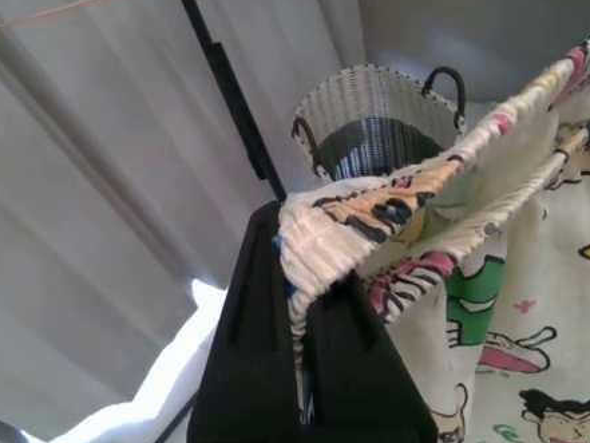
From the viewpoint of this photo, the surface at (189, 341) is 122.3 cm away.
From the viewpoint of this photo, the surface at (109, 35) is 90.8 cm away.
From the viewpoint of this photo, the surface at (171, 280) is 124.9 cm away.
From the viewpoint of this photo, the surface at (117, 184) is 103.4 cm away.
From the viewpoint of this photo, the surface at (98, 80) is 92.2 cm away.
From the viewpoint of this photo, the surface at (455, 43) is 154.7 cm away.
